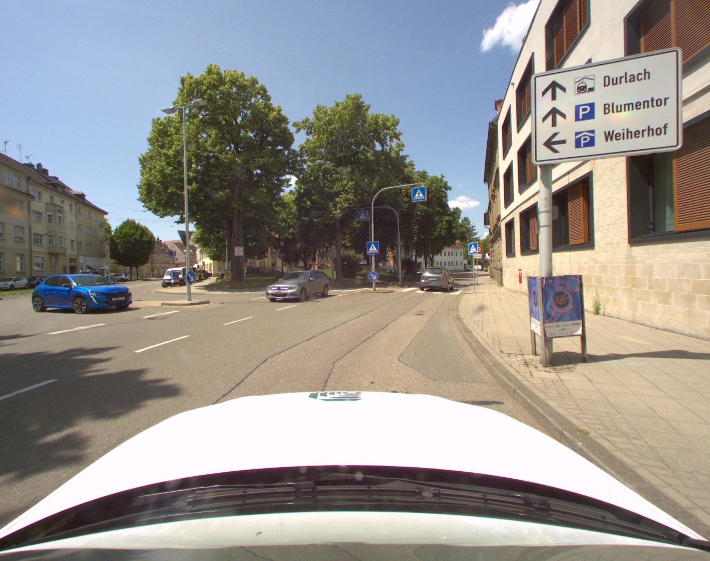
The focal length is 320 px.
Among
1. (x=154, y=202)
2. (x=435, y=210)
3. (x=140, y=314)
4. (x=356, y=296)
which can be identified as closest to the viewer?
(x=140, y=314)

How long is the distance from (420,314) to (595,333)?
4.71 metres

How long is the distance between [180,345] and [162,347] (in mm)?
302

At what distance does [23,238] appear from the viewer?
39.0 meters

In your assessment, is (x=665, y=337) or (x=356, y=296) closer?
(x=665, y=337)

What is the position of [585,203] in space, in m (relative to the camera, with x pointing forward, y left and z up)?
(10.16, -6.85, 2.29)

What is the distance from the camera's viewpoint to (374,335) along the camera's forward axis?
292 inches

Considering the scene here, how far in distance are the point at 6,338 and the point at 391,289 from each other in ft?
55.4

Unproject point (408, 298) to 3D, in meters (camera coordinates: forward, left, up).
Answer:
(15.69, -2.49, -0.81)

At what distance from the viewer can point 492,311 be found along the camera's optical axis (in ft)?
34.1

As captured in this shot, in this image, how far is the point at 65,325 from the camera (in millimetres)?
8286

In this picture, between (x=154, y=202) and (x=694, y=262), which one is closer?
(x=694, y=262)

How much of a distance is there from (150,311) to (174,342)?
5962 millimetres

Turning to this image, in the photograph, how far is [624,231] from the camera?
26.3 feet

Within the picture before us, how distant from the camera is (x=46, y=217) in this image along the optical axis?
43.7 m

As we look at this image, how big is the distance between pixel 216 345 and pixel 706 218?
361 inches

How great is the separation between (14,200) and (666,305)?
59.2 meters

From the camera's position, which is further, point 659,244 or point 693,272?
point 659,244

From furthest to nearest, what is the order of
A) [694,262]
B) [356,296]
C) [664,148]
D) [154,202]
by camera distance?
[154,202] > [356,296] > [694,262] > [664,148]

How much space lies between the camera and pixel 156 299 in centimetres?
1626

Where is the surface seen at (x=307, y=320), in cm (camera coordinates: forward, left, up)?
(924, 141, -113)

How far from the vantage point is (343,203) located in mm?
24216

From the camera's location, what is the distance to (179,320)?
954 cm
